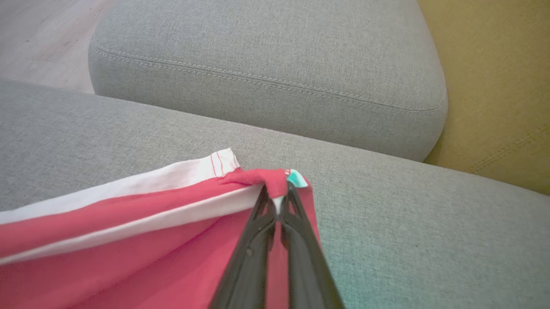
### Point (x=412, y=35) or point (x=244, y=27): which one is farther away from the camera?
Point (x=412, y=35).

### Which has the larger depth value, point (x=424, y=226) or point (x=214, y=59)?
Point (x=214, y=59).

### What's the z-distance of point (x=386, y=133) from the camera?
0.297 m.

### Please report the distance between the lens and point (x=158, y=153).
0.162 m.

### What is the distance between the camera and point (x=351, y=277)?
0.128 m.

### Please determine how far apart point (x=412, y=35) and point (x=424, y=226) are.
0.340 m.

